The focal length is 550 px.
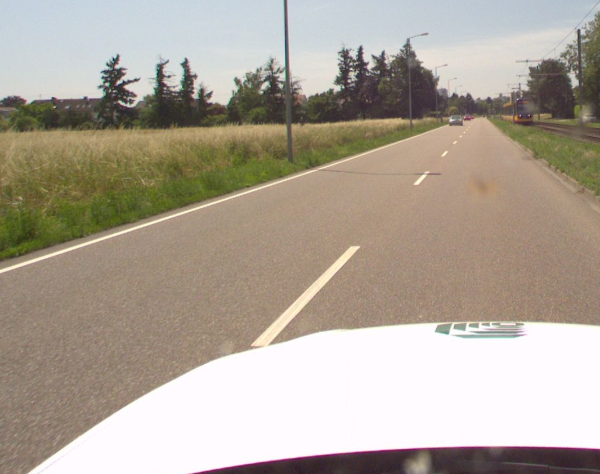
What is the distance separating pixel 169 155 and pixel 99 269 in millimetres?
8389

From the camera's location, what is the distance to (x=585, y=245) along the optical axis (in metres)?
5.85

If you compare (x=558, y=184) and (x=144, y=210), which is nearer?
(x=144, y=210)

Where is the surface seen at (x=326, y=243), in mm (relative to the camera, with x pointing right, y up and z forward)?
(353, -87, 7020)

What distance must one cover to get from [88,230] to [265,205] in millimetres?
2784

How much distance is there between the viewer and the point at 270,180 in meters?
14.5

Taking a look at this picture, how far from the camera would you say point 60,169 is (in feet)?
38.6

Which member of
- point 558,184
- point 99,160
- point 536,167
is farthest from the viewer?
point 536,167

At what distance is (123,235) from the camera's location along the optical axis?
28.6 feet

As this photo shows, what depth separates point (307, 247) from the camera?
6858 millimetres

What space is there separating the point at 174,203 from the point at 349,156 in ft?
39.2

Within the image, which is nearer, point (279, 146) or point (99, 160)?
point (99, 160)

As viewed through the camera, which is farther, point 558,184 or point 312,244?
point 558,184

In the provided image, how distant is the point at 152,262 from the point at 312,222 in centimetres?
245

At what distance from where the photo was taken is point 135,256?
7.13 meters

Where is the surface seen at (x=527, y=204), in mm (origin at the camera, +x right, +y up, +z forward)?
(3758, 406, 8719)

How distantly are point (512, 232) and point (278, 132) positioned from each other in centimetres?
1823

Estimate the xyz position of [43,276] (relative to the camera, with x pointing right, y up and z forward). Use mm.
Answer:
(-2385, -295, 6677)

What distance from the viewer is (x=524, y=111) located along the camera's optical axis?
64.6 meters

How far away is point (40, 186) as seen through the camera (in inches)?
428

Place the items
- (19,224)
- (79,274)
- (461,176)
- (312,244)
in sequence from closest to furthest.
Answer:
(79,274) < (312,244) < (19,224) < (461,176)

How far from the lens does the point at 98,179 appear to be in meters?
11.9

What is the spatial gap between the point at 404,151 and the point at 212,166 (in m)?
10.9
